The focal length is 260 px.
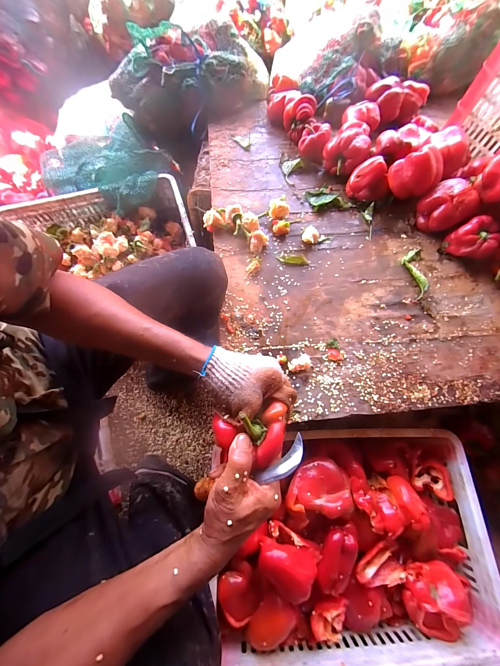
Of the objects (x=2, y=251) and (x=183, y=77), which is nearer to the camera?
(x=2, y=251)

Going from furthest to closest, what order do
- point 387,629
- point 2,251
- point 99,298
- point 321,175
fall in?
point 321,175
point 387,629
point 99,298
point 2,251

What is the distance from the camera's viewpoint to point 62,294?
29.8 centimetres

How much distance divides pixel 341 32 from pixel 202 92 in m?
0.515

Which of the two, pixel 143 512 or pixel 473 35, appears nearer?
pixel 143 512

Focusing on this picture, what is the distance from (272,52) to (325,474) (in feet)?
4.391

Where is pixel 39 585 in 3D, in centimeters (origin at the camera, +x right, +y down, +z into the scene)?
(-26.2, 31.5, 31.8)

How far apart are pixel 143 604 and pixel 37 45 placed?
1.774 m

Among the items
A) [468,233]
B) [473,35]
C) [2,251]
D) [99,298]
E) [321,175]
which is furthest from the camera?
[473,35]

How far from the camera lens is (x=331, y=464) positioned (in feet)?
1.642

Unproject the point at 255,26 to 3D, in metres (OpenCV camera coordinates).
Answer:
(0.017, -1.040, 0.865)

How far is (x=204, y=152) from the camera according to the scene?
754mm

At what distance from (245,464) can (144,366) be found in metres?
0.682

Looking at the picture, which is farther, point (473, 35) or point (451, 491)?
point (473, 35)

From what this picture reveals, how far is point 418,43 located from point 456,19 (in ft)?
0.341

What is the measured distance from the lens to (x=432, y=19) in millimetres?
811

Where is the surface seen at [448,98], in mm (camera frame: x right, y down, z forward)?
(664, -785, 854)

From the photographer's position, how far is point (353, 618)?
46.1 centimetres

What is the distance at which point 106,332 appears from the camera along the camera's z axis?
1.029 ft

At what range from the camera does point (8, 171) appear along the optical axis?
104.6 centimetres

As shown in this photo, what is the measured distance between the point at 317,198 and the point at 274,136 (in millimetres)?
285

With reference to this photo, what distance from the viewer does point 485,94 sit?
2.076ft

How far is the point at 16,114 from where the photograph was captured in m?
1.126
